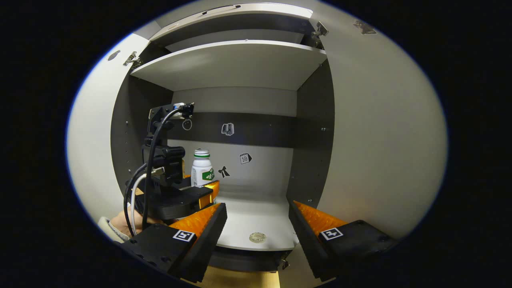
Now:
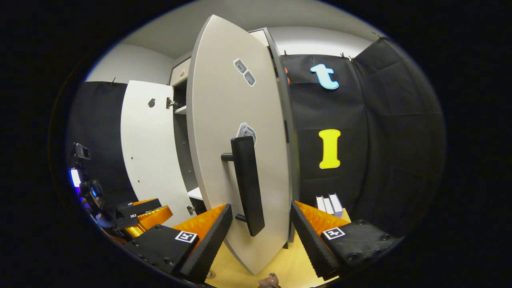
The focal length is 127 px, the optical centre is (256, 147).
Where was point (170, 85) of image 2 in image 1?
[149, 39]
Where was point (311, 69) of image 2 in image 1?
hidden
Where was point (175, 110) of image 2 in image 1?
[132, 70]
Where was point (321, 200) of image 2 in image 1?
hidden
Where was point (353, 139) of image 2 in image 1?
hidden
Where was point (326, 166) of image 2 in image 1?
hidden
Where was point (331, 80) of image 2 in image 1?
hidden
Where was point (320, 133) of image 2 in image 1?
hidden
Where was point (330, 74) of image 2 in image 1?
hidden
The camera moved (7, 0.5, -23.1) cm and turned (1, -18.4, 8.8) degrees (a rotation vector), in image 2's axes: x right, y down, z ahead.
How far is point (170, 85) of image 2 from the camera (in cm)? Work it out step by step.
In image 1: (149, 39)
Lens distortion: too large to triangulate
Estimated depth ≈ 44.6 cm
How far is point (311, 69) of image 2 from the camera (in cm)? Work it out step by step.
In image 1: hidden, so can't triangulate
Estimated depth ≈ 71.1 cm
